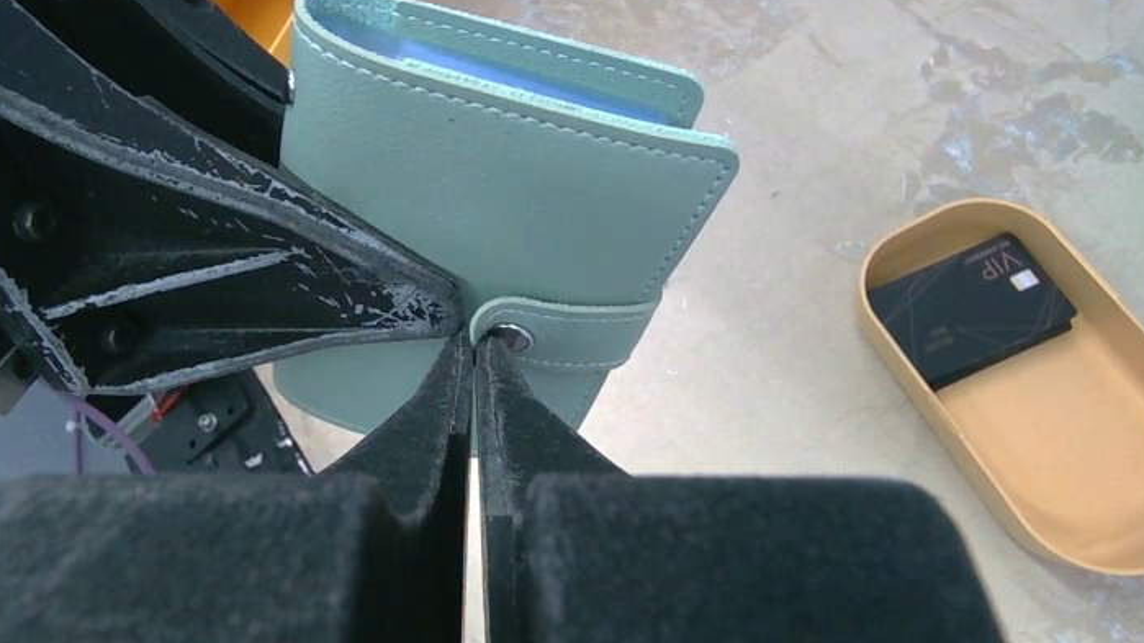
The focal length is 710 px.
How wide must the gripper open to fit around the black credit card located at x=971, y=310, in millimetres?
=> 60 millimetres wide.
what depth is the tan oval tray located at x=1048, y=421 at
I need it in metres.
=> Depth: 0.371 metres.
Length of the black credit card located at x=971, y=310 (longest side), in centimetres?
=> About 8.4 centimetres.
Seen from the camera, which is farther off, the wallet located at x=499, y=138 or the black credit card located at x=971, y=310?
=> The black credit card is more distant.
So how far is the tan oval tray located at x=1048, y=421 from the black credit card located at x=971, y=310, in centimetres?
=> ~6.8 centimetres
